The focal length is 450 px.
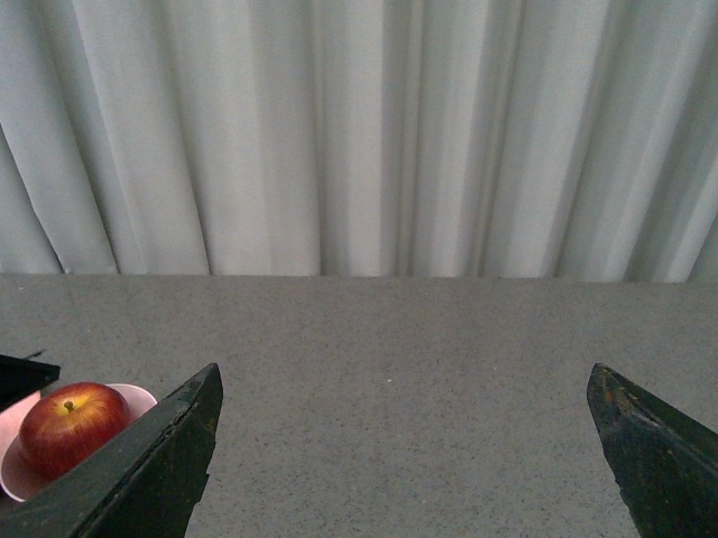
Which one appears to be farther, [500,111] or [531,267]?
[531,267]

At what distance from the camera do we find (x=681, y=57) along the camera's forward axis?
54.3cm

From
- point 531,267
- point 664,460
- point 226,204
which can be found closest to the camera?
point 664,460

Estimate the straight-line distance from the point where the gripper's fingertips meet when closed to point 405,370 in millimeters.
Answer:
431

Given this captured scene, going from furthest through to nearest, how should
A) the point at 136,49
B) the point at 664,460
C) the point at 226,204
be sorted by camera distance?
the point at 226,204 → the point at 136,49 → the point at 664,460

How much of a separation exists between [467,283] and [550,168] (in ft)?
0.669

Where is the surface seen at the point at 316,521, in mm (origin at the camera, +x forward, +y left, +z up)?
(366, 35, -204)

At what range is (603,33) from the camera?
530mm

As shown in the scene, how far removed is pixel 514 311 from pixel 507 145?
0.794 feet

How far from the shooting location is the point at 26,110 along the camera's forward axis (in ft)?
1.822

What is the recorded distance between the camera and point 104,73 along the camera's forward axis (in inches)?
21.10

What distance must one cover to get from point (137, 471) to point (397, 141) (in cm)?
60.4

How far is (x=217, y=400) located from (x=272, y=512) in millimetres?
327

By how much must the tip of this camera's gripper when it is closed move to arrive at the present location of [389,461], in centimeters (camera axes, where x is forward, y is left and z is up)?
(31.5, -2.0, -15.2)

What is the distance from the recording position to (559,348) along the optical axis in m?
0.557

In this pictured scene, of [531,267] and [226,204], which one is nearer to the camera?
[226,204]

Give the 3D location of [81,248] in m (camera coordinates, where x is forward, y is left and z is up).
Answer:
(0.678, 0.425, 0.040)

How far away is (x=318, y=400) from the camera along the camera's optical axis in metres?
0.480

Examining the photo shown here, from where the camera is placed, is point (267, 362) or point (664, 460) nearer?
point (664, 460)

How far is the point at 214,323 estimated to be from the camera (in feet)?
1.969

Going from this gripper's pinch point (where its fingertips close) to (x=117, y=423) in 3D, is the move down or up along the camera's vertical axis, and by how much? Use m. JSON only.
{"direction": "down", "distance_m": 0.100}

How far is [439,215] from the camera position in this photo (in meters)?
0.680

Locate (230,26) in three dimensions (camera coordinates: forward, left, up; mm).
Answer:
(524, 152, 294)

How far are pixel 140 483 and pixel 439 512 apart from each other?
36.1 centimetres

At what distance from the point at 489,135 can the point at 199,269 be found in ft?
1.595

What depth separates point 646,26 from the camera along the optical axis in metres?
0.555

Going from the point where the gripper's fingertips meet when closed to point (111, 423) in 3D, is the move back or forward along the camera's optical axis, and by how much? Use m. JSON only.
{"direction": "forward", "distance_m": 0.259}
